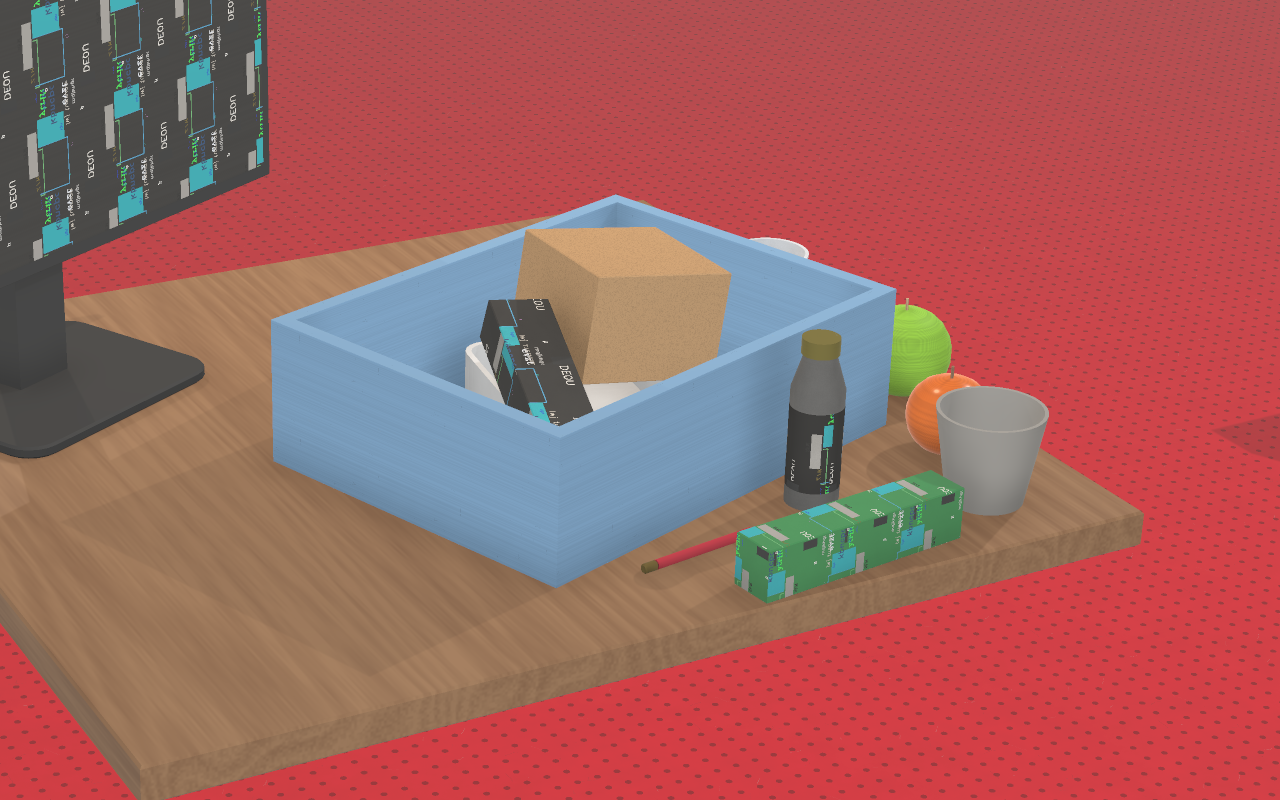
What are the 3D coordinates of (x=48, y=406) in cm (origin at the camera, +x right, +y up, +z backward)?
(-47.4, -0.5, -232.2)

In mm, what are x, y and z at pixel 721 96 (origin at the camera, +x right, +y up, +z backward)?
(144, 536, -5119)

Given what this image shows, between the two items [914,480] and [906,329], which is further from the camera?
[906,329]

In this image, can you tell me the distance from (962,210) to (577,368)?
245.9 cm

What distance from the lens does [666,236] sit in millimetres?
2358

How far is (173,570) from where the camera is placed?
6.878ft

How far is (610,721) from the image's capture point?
3.142 meters

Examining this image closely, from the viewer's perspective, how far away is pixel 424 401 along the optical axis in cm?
212.8

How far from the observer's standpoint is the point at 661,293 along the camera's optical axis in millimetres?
2261

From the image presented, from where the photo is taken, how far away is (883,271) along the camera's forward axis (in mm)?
4380

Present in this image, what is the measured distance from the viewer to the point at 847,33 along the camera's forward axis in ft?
18.018

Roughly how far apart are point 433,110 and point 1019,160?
3.300 feet

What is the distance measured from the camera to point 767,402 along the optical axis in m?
2.230

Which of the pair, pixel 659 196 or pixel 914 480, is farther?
pixel 659 196

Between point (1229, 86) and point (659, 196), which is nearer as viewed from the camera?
point (659, 196)

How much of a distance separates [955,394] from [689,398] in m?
0.232

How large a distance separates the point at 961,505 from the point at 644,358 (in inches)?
11.08
